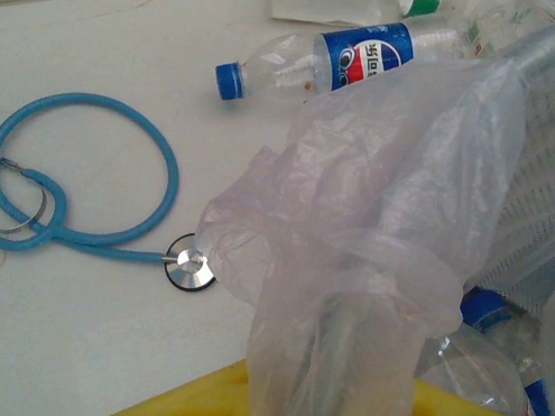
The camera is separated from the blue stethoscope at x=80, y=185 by 37 centimeters.
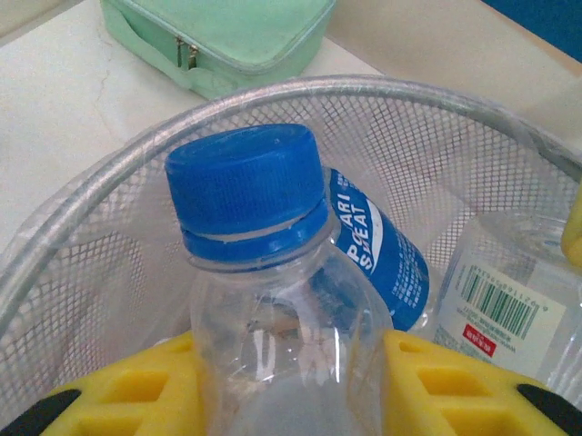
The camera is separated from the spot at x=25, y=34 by 45 centimeters.
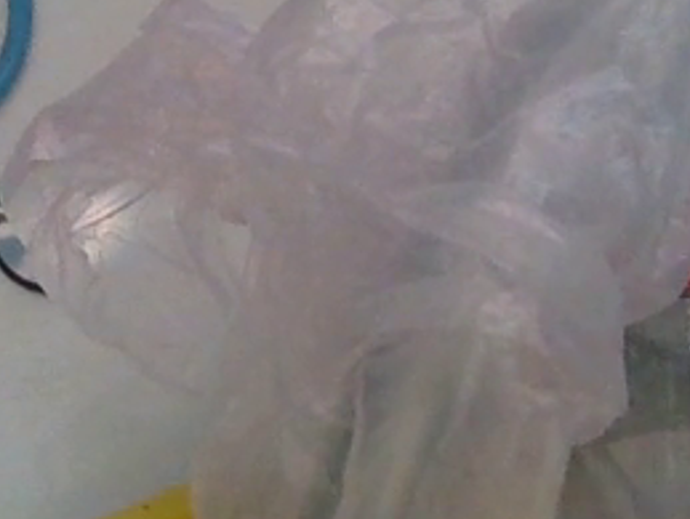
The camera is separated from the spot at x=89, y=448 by 34 centimeters.
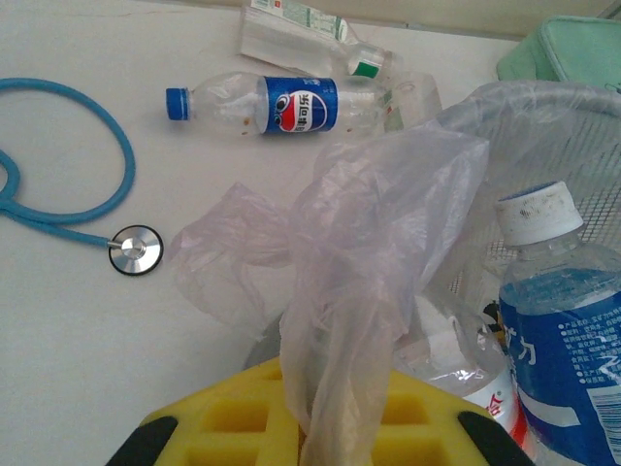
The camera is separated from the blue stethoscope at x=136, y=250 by 34 centimeters.
